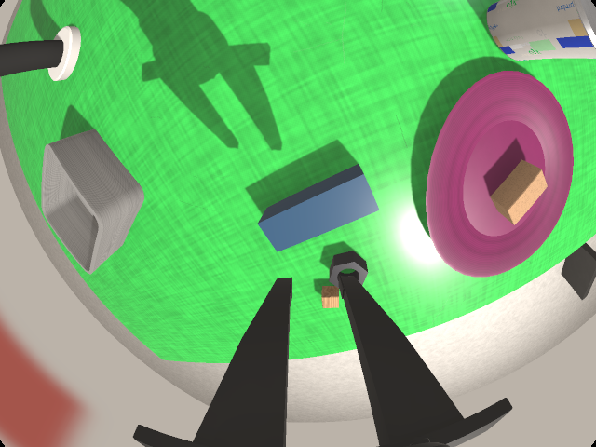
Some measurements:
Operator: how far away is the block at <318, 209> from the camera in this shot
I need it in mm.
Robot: ~191 mm
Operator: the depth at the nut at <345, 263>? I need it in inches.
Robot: ~9.2 in
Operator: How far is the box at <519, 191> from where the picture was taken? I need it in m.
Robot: ~0.151 m
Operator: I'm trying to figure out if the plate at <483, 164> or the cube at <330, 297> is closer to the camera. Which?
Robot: the plate
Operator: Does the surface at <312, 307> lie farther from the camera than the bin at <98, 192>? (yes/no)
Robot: yes
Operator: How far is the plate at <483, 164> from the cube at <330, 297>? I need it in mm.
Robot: ~228 mm
